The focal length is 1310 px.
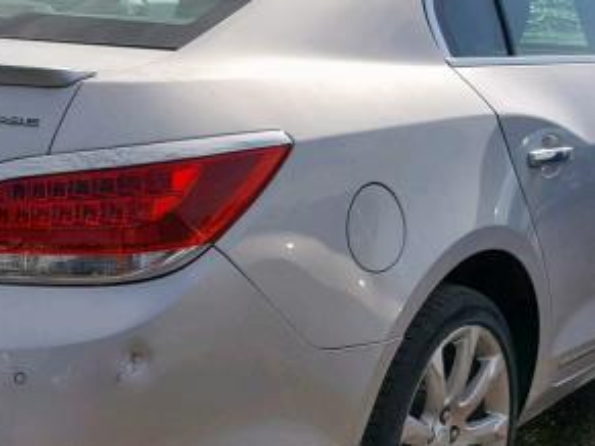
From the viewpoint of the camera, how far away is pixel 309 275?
2.47m

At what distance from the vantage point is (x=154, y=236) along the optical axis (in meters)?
2.27

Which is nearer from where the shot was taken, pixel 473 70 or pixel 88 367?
pixel 88 367

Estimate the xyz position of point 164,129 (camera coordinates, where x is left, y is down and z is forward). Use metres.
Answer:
(0.24, -0.17, 2.33)

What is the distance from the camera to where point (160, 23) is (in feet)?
8.97

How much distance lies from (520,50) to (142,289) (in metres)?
1.51

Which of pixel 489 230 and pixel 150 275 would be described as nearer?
pixel 150 275

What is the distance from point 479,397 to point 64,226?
4.10ft

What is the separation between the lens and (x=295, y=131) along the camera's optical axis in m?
2.50

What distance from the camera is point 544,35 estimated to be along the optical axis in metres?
3.52

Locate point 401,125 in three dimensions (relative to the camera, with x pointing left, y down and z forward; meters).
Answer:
(-0.22, -0.20, 2.75)

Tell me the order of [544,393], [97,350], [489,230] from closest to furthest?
[97,350], [489,230], [544,393]

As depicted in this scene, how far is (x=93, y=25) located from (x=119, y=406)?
36.1 inches

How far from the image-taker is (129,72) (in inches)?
95.4

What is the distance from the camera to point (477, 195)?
9.57ft

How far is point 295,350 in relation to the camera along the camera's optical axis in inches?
96.6

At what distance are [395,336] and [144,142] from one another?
2.29 feet

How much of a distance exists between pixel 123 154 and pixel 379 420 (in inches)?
32.5

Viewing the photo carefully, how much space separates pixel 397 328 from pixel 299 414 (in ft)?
0.97

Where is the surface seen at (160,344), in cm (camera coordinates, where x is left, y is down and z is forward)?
(24, 21, 225)

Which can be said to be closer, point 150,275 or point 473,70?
point 150,275

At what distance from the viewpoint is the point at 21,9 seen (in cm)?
295

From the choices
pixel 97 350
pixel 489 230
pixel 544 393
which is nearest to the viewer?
pixel 97 350
